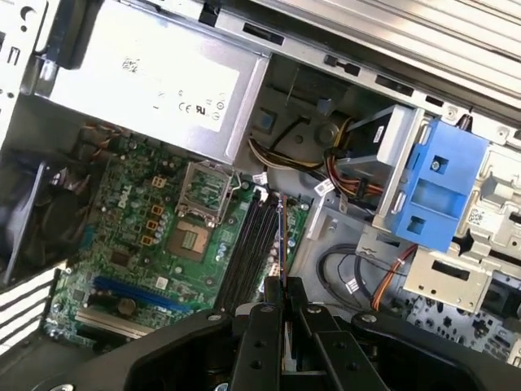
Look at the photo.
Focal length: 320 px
Determine the physical width of the blue drive bracket located at (444, 164). Use millimetres. Format: JSON
Answer: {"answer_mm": 42}
Any idea how far the blue drive bracket located at (444, 164) is from the motherboard located at (168, 219)? Use millimetres. Format: JSON
Answer: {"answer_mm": 275}
which one closer to camera, the blue drive bracket located at (444, 164) or the motherboard located at (168, 219)? Format: JSON
Answer: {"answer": "blue drive bracket"}
Check the length of the blue drive bracket located at (444, 164). Use millimetres. Format: JSON
Answer: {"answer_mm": 82}
